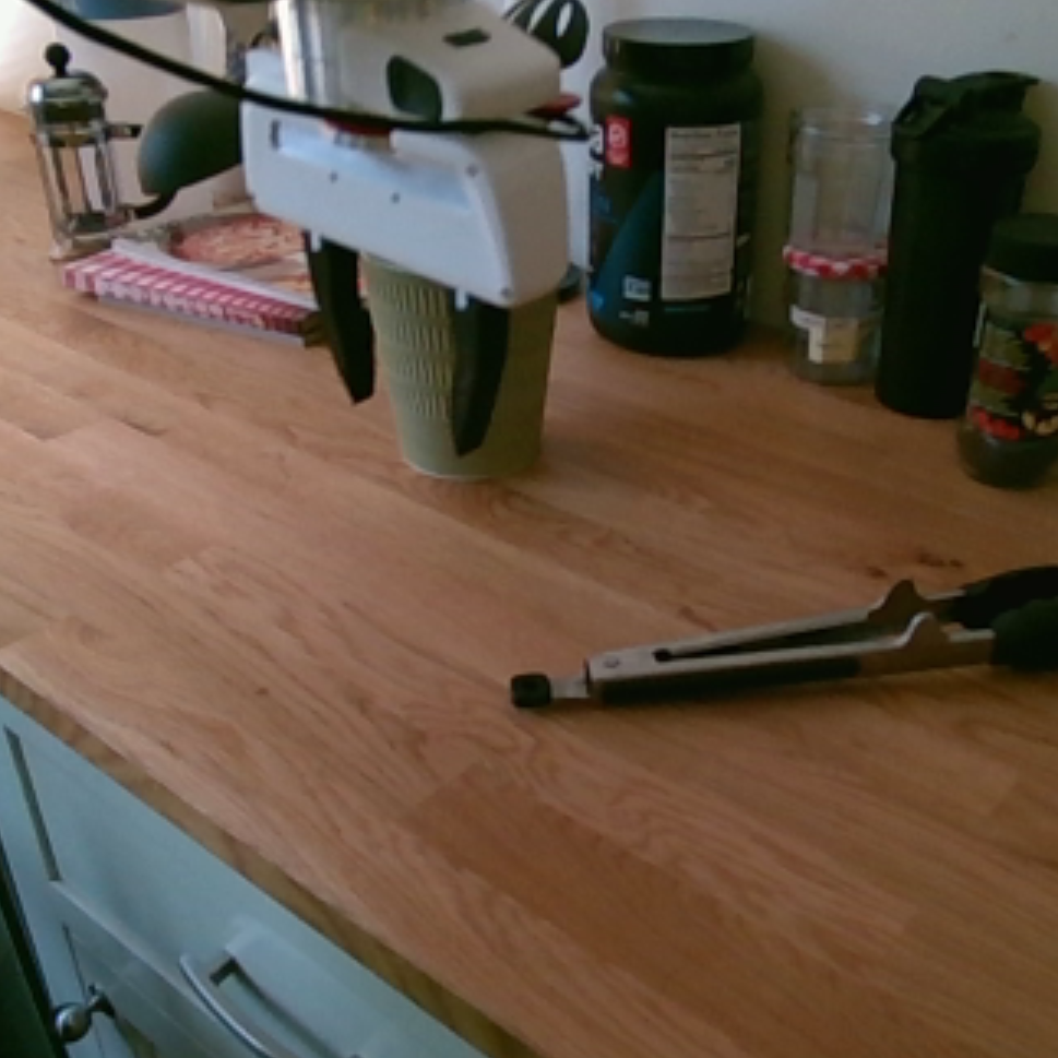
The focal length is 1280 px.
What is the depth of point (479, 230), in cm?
56.7
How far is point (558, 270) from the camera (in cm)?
58.4
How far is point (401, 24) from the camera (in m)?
0.543
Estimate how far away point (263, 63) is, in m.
0.641
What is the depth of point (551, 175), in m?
0.565
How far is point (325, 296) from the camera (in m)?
0.678
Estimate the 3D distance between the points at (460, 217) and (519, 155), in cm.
4.0
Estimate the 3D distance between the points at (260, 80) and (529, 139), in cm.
16.5
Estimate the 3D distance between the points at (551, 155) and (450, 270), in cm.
7.0
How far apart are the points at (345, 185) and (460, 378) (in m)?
0.106
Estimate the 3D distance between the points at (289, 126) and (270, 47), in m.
0.042
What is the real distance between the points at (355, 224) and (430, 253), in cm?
5.3
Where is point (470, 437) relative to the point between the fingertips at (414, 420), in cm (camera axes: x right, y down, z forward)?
3.3, 1.2, -3.5
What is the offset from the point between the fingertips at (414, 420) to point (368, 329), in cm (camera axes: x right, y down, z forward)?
-2.6, -5.0, 0.5
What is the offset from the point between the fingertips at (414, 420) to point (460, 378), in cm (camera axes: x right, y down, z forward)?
3.1, -1.5, -6.0
